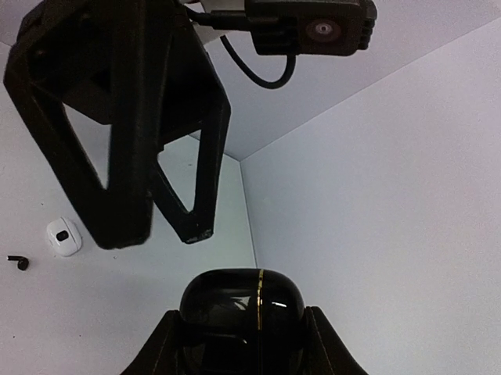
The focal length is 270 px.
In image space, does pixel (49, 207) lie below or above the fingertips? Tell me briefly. In the picture, pixel (49, 207) is above the fingertips.
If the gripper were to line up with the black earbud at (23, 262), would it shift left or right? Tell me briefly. Hmm, left.
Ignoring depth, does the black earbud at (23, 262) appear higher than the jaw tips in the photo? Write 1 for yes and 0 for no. 1.
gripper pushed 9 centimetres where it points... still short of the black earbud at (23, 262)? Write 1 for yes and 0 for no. 1
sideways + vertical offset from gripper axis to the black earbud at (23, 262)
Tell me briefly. Shift 28.9 centimetres left and 11.6 centimetres down.
